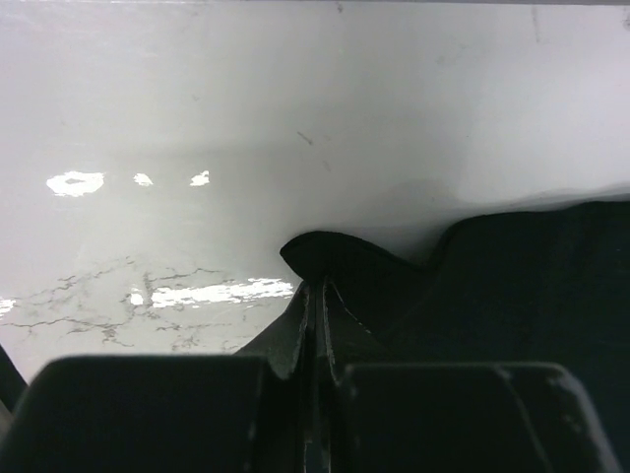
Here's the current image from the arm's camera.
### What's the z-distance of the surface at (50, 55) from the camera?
I'd say 9.6 cm.

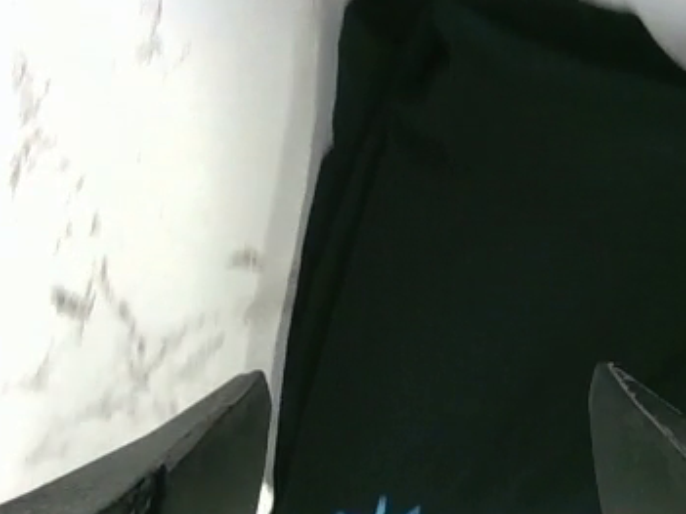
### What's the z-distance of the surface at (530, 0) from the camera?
I'd say 25.5 cm.

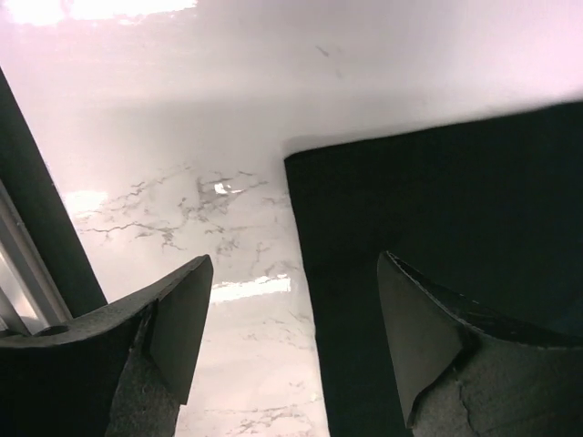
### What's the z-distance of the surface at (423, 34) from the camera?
I'd say 14.4 cm.

